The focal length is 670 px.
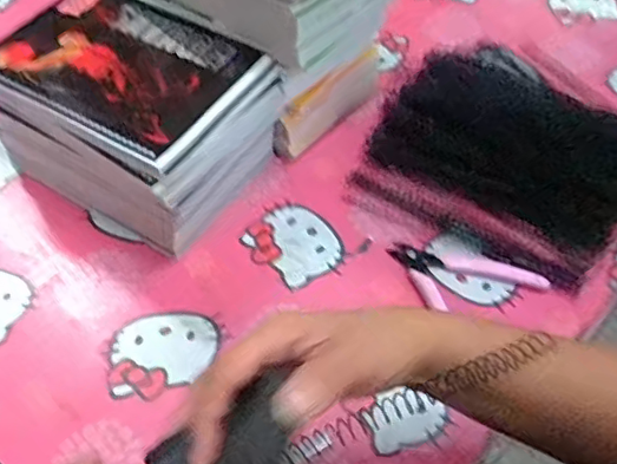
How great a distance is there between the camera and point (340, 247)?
576 mm

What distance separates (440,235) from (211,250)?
0.198 metres

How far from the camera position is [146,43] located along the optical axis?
545 millimetres

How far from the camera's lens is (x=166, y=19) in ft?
1.854

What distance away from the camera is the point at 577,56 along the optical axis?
2.534 ft

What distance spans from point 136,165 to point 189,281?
117 millimetres

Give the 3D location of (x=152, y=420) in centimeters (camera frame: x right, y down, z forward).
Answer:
(-11.1, 13.5, 46.6)

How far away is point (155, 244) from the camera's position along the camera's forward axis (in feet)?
1.832

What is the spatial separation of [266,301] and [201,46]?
0.706ft

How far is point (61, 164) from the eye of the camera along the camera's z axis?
55.2 centimetres

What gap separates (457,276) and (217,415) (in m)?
0.316

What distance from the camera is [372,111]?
64.2 centimetres

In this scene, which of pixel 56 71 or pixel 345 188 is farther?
pixel 345 188

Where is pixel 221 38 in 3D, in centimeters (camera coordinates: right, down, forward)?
(-7.3, -16.0, 55.0)

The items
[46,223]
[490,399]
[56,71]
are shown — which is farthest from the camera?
[46,223]

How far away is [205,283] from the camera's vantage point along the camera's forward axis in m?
0.542

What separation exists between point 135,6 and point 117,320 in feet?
0.894

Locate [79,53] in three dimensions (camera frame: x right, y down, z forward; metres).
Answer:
(-0.185, -0.144, 0.529)

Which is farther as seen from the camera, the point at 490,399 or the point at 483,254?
the point at 483,254

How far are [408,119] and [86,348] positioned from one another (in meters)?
0.351

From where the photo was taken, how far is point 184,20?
563 millimetres

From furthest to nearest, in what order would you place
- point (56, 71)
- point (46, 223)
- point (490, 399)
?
point (46, 223)
point (56, 71)
point (490, 399)
